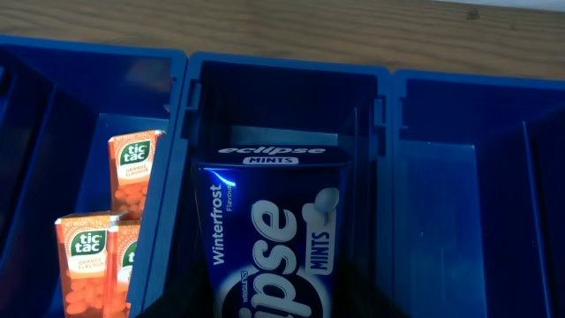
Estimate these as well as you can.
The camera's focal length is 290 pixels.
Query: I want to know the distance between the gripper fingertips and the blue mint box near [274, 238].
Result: 1.5 inches
